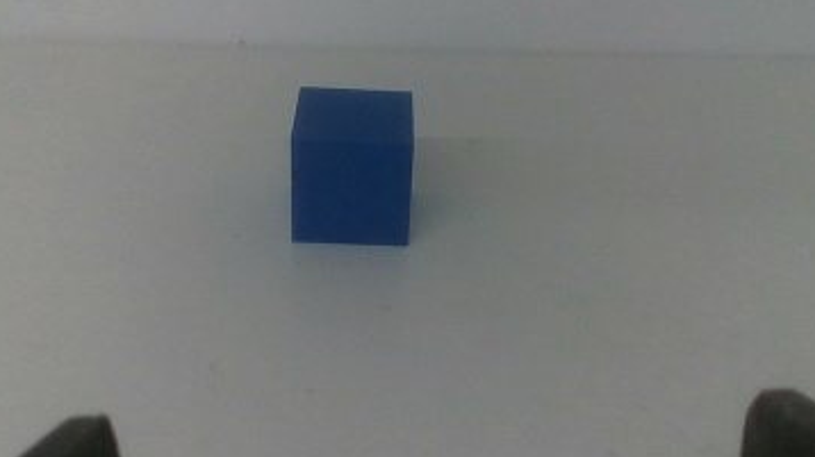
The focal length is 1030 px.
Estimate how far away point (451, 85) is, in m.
0.59
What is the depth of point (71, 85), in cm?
57.1
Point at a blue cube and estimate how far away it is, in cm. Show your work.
Position in the image: (351, 123)
Opposite edges: (349, 241), (354, 89)
Size in pixels = √((354 - 349)² + (241 - 89)²) = 152 px
Physical size ≈ 6.7 cm
Depth = focal length · physical size / size in pixels = 1030 · 6.7 / 152 = 45.4 cm
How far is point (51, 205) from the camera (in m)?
0.46
